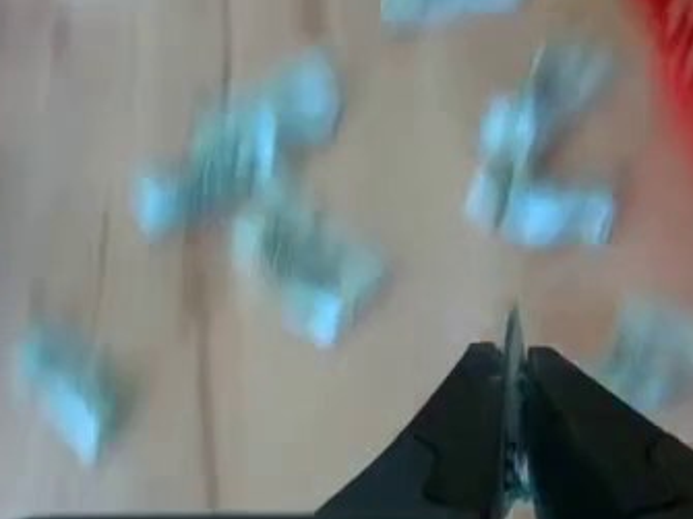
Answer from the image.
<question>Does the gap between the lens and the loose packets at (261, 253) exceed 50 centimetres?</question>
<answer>No</answer>
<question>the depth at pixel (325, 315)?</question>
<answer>23.2 centimetres</answer>
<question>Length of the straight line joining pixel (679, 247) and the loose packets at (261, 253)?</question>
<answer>14.4 centimetres</answer>
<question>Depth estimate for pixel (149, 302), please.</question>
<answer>26.3 centimetres</answer>
